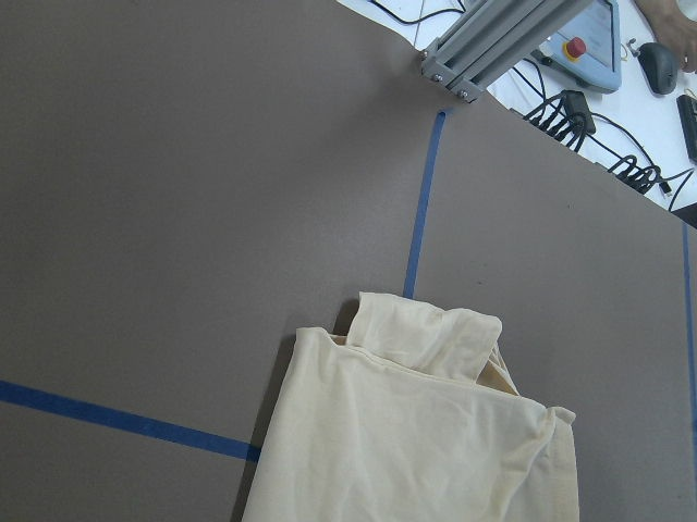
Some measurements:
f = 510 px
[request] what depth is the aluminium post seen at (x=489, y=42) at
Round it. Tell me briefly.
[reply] The aluminium post seen at (x=489, y=42) sits about 18 in away.
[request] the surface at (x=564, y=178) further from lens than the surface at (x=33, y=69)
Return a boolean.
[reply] True
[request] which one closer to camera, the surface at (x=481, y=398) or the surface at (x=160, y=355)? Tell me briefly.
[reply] The surface at (x=160, y=355) is closest.
